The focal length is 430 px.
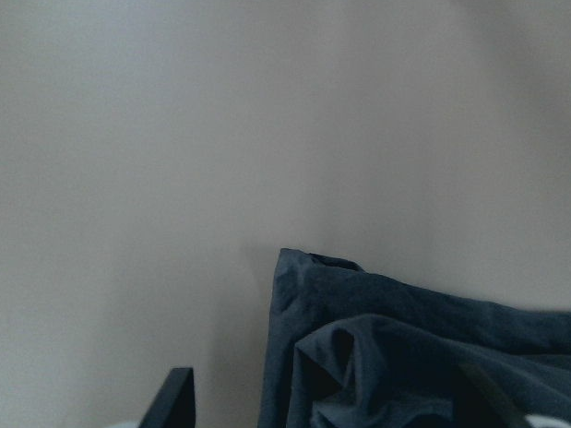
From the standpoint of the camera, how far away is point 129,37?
12.63 inches

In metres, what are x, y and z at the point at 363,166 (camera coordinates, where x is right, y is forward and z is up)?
(0.059, 0.322, 0.036)

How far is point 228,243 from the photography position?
273mm

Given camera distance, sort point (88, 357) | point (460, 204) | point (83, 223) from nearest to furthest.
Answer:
point (88, 357), point (83, 223), point (460, 204)

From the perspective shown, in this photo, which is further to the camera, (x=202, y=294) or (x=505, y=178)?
(x=505, y=178)

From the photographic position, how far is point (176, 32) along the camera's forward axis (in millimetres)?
334

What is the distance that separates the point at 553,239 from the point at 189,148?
302mm

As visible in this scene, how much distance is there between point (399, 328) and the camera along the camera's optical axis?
22.0 centimetres

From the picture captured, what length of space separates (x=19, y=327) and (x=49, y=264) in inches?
1.42

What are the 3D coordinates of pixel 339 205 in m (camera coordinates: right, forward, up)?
(0.038, 0.302, 0.006)

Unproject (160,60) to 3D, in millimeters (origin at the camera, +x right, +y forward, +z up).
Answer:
(-93, 319, 114)

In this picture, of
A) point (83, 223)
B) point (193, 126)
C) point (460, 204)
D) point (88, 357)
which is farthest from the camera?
point (460, 204)

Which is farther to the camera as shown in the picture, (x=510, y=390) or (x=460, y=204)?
(x=460, y=204)

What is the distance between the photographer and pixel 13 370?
0.22m

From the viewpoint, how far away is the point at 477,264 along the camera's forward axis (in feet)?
1.06

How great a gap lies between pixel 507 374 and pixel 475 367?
0.15m

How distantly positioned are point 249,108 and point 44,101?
5.35 inches

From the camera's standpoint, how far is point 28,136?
26.7 cm

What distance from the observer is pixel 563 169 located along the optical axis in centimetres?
37.8

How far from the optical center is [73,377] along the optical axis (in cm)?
22.2

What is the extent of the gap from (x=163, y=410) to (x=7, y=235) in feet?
0.59

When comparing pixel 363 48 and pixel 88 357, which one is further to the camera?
pixel 363 48

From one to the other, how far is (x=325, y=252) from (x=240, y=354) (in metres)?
0.09
